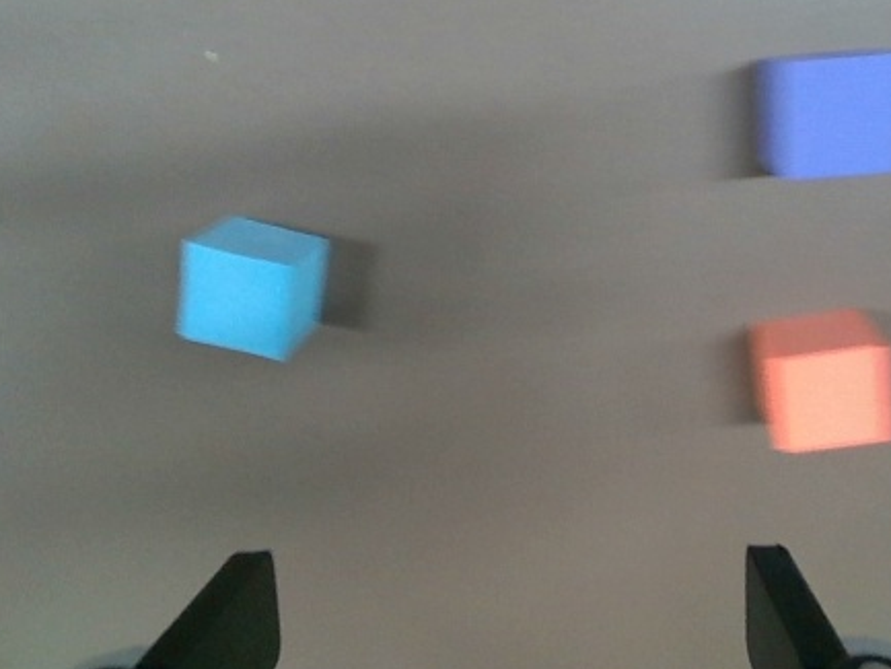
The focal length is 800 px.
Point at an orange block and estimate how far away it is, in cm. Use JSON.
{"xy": [828, 383], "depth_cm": 44.9}
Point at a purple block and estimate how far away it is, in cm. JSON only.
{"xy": [838, 114], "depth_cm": 40.2}
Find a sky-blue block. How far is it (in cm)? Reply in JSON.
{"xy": [254, 291], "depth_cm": 45.1}
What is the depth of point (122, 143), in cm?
49.0
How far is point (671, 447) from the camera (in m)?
0.535
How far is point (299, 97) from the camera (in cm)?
47.7
